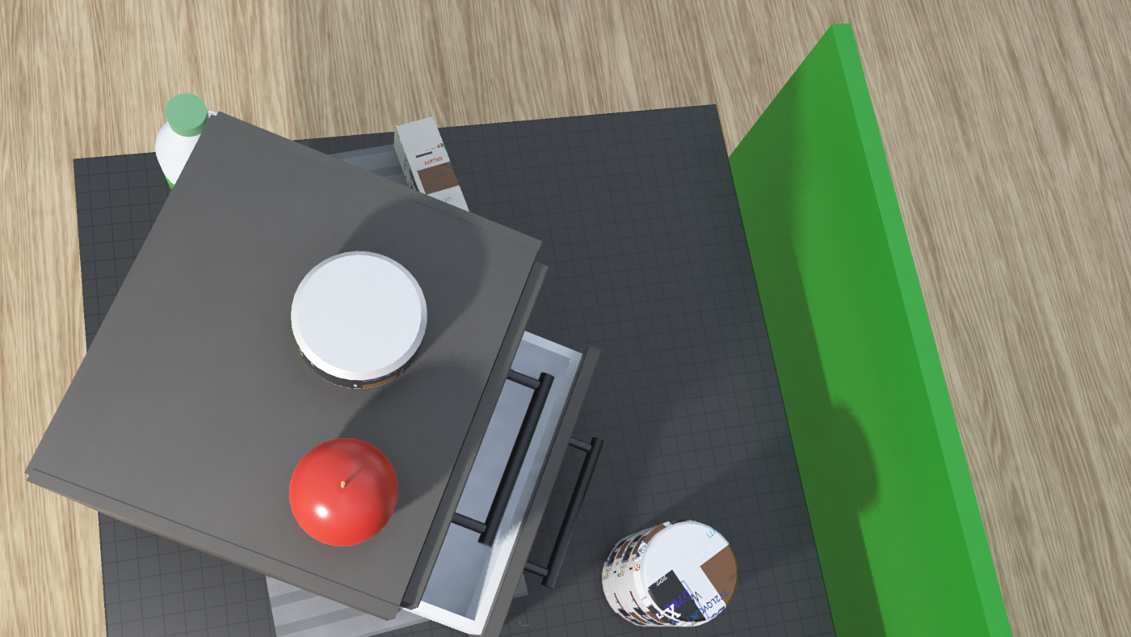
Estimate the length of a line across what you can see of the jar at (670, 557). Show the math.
True span ~ 8.2 cm
Opposite edges: (670, 520), (670, 626)
Span in pixels = 626 - 520 = 106 px
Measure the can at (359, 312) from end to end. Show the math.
True span ~ 8.8 cm
Opposite edges: (359, 251), (359, 388)
Span in pixels = 388 - 251 = 137 px
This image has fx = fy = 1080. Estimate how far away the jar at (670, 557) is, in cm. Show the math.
Depth = focal length * true span / span in pixels = 1080 * 8.2 / 106 = 83.5 cm
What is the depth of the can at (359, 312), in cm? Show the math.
Depth = focal length * true span / span in pixels = 1080 * 8.8 / 137 = 69.4 cm
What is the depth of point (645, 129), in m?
1.112
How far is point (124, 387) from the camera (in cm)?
68.2
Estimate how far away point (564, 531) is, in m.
0.910
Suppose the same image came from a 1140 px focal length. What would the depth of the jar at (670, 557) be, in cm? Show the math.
Depth = focal length * true span / span in pixels = 1140 * 8.2 / 106 = 88.2 cm
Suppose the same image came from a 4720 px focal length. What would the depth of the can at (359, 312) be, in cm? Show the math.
Depth = focal length * true span / span in pixels = 4720 * 8.8 / 137 = 303.2 cm
